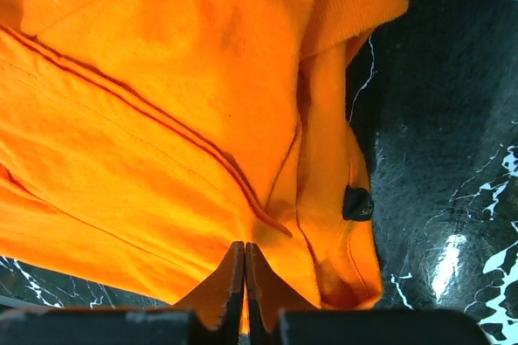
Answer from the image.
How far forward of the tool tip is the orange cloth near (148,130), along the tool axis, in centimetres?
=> 4.2cm.
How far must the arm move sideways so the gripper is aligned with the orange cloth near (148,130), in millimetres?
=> Left: 42mm.
